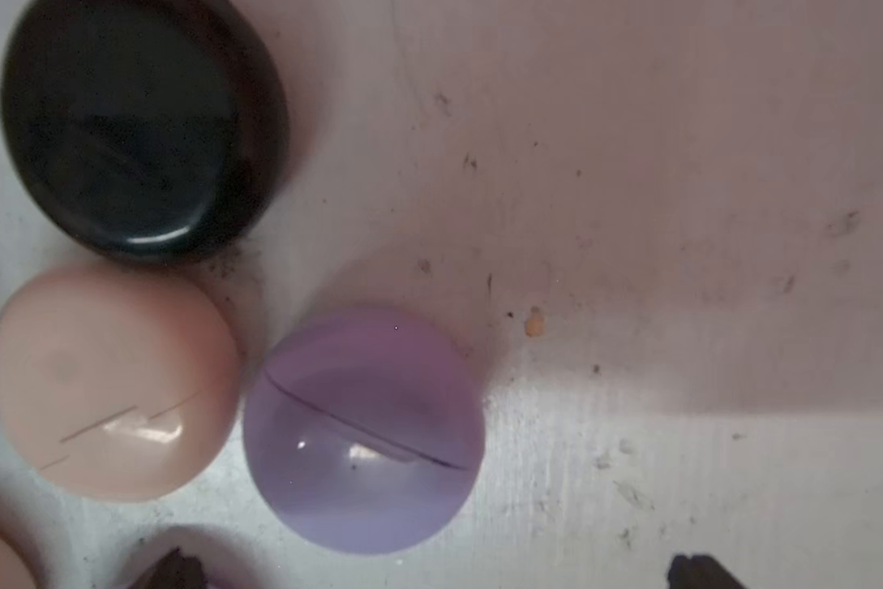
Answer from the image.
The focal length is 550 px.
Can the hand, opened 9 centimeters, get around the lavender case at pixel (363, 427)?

yes

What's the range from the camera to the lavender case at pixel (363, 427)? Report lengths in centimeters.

roughly 10.1 centimeters

